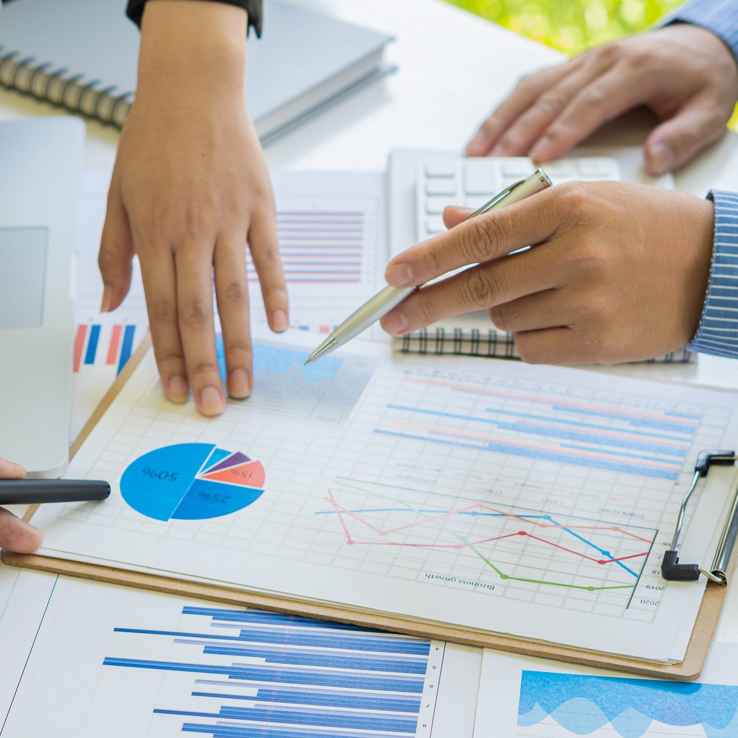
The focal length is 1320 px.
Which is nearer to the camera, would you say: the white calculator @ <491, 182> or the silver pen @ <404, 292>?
the silver pen
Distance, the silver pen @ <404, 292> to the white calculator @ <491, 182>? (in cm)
15 cm
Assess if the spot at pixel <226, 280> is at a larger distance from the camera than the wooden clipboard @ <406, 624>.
yes
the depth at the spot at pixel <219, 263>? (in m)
0.69 m
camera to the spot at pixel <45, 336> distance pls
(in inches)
27 in
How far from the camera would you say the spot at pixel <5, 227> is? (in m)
0.77 m
